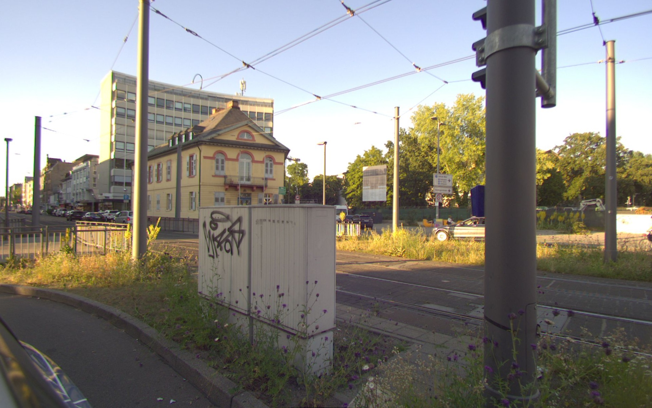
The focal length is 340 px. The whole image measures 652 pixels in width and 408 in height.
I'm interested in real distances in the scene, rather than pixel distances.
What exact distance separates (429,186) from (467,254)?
54.6 metres

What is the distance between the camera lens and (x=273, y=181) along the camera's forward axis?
40183 millimetres

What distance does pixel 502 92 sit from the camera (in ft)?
6.42

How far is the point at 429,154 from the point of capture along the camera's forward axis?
64.7 meters

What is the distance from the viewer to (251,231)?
11.0 feet

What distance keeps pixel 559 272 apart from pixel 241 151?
113 feet

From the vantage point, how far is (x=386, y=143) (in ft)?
222

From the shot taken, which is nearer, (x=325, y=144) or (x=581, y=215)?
(x=325, y=144)

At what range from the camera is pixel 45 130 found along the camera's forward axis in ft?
62.4

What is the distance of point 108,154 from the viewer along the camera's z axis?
66.1 metres

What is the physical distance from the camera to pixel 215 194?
37.1 metres

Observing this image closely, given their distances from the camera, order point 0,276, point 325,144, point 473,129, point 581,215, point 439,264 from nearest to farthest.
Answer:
1. point 0,276
2. point 439,264
3. point 325,144
4. point 581,215
5. point 473,129

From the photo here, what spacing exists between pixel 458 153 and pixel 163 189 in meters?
44.0

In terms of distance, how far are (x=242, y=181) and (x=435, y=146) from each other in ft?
127

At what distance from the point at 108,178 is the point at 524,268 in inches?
2875

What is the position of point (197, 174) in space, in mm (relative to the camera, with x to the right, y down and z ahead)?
(-13544, -3018, 37197)

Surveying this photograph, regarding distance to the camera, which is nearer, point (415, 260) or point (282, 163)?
point (415, 260)

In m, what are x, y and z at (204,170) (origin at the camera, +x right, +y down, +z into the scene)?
(-12.59, -3.43, 36.62)

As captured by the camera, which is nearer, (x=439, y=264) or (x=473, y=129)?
(x=439, y=264)

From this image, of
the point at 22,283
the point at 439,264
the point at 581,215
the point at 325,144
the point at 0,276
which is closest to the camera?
the point at 22,283

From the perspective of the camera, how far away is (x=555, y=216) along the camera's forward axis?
3851 cm

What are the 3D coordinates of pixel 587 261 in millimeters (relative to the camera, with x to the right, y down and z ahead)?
(6908, 1479, 8760)

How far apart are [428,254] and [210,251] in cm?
786
